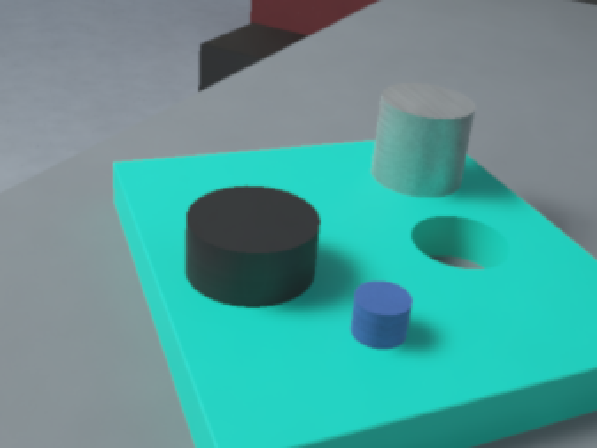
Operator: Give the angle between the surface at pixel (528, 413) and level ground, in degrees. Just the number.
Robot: 90
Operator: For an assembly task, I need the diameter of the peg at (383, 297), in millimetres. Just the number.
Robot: 17
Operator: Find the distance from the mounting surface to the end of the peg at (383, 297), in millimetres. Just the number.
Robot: 12
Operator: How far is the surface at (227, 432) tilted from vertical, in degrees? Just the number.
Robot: 90
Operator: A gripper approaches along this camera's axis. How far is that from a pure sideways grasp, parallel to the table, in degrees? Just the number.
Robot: 31
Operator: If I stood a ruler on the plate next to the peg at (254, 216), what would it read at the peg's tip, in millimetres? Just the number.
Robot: 20
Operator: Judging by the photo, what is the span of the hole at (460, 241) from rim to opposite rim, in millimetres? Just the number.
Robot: 37
